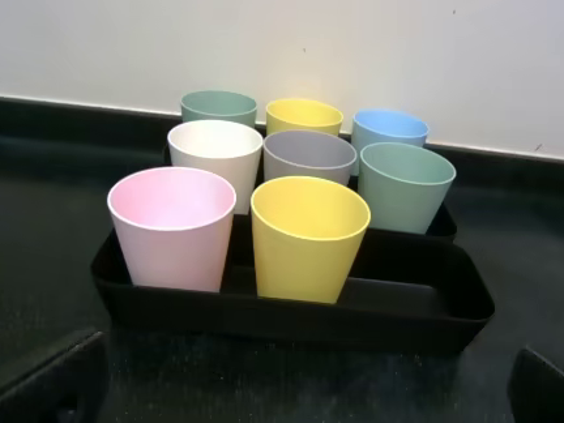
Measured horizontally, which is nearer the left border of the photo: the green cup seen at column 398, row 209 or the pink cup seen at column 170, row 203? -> the pink cup
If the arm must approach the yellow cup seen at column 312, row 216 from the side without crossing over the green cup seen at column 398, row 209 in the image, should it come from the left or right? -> left
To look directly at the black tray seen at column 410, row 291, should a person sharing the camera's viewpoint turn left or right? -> right
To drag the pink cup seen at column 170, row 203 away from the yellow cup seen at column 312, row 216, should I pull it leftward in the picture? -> yes
